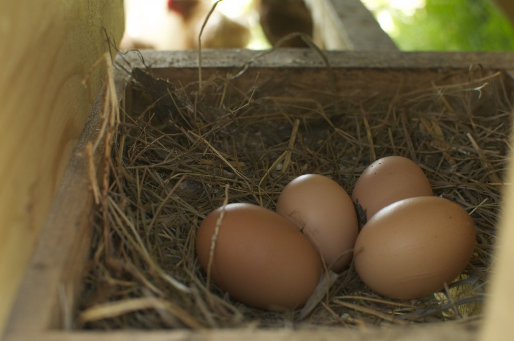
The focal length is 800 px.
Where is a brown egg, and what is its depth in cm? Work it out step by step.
Pixel: (259, 257)
Edge pixels: (201, 221), (312, 291)
Apparent size = √((312 - 201)² + (291 - 221)²) = 131 px
True size ≈ 5.6 cm
Distance = focal length · true size / apparent size = 800 · 5.6 / 131 = 34.2 cm
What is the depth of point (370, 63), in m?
0.484
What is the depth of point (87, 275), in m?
0.319
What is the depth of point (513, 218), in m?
0.265
